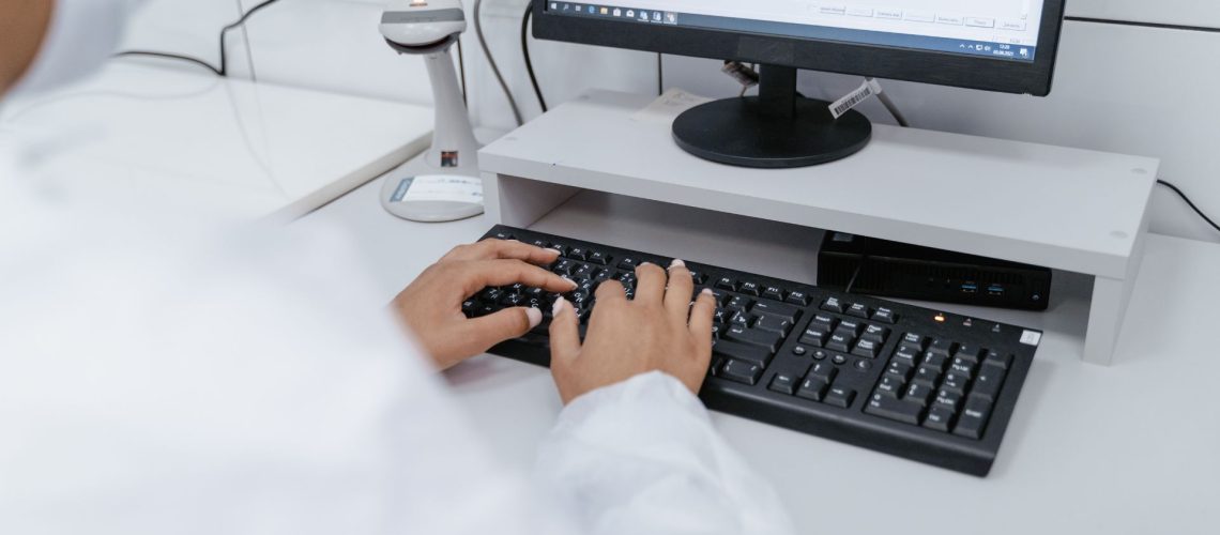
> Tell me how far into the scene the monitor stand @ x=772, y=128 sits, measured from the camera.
About 148 centimeters
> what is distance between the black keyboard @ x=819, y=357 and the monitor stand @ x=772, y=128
About 30 centimeters
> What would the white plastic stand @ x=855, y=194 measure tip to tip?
About 56 centimeters
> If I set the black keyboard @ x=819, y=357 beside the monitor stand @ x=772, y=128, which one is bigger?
The black keyboard
